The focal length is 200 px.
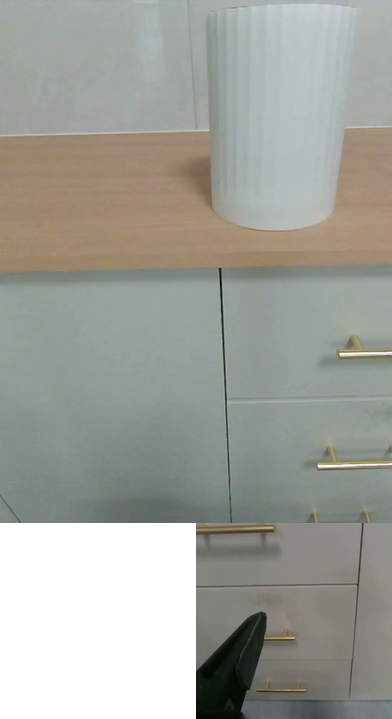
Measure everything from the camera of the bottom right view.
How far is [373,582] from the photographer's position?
1.212 ft

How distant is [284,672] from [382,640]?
1.044 ft

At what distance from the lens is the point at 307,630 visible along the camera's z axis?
48.7cm

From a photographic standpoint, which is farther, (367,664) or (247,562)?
(367,664)

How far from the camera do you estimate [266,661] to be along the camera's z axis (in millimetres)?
608

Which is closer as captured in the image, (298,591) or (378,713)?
(298,591)

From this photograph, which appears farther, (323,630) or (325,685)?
(325,685)

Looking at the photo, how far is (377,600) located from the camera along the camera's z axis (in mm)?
396

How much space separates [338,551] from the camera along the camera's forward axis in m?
0.341

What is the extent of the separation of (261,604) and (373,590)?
0.238 m

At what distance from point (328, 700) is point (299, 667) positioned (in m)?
0.254

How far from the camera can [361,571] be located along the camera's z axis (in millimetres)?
357

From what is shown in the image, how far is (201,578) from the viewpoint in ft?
1.387

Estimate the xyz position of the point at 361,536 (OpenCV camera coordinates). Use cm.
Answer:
(11.3, -14.3, 32.1)

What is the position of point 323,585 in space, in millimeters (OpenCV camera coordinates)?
(59, -72, 392)

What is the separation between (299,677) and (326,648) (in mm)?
173

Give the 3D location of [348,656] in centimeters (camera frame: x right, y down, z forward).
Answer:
(15.4, 10.2, 54.5)

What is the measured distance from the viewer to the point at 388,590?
377 millimetres

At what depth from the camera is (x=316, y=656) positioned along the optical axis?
0.561 metres

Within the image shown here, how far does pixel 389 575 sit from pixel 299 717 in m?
0.609

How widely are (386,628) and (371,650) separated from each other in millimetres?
92
